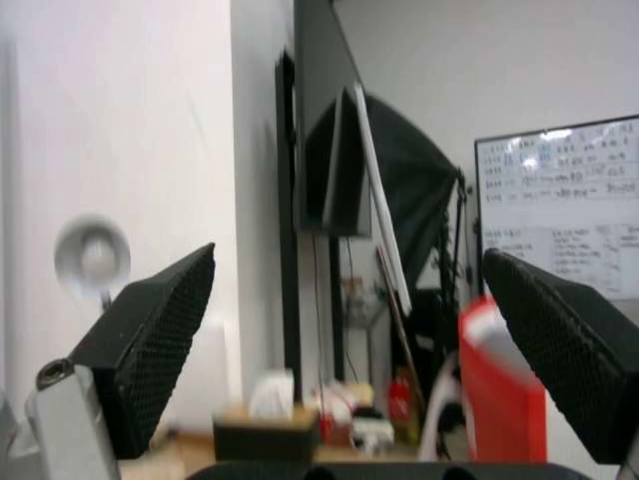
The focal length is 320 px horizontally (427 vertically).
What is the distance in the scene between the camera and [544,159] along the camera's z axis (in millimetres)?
2170

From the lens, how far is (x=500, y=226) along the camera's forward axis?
2.23 metres

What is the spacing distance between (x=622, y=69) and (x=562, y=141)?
20.53 inches

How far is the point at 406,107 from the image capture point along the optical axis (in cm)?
252.7

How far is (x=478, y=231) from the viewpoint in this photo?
7.538 feet

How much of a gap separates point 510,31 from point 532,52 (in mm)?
194

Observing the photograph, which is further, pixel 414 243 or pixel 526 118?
pixel 526 118

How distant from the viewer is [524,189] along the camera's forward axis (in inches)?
86.46

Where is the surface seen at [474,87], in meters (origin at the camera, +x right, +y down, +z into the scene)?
(1.144, -0.844, 2.387)

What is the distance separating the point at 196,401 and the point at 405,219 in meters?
0.91

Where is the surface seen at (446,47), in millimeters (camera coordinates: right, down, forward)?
(960, -1095, 2451)

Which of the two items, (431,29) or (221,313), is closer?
(221,313)

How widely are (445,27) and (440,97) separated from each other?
1.335 feet

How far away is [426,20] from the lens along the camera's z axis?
8.195 feet

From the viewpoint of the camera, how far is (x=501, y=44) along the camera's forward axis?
2.34 metres

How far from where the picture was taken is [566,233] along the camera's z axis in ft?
6.96

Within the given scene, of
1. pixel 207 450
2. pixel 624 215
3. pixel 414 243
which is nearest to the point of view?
pixel 207 450

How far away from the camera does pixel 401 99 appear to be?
8.328ft

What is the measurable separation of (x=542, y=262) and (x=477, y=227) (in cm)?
43.7

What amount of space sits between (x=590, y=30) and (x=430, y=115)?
1.10 metres

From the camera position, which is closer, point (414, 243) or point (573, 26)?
point (414, 243)

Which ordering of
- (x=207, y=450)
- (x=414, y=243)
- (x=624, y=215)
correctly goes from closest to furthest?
(x=207, y=450) → (x=414, y=243) → (x=624, y=215)

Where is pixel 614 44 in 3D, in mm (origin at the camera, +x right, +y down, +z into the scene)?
(1972, -973, 2146)
